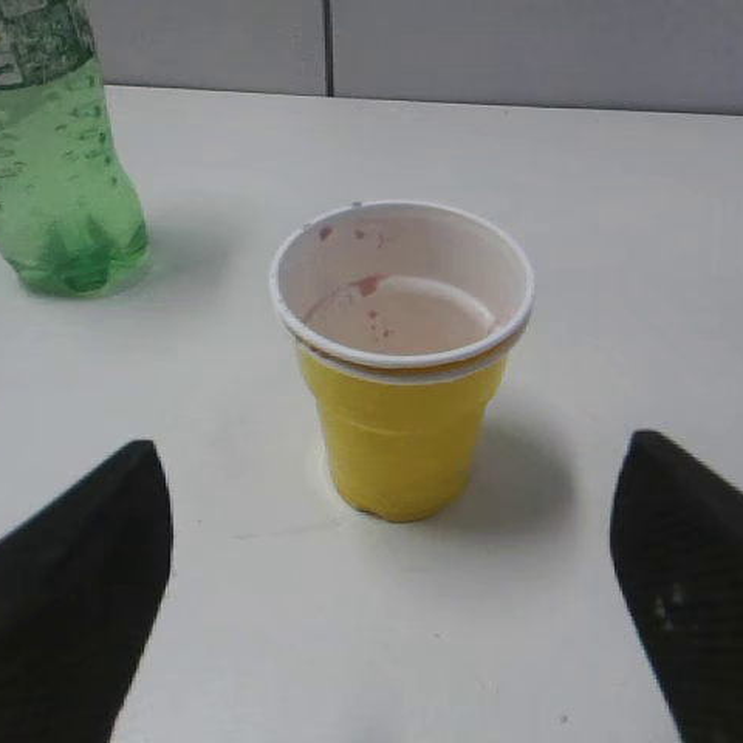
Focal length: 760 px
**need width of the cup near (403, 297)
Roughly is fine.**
0.06 metres

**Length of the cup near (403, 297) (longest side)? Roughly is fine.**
0.09 metres

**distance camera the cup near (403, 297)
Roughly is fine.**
0.25 metres

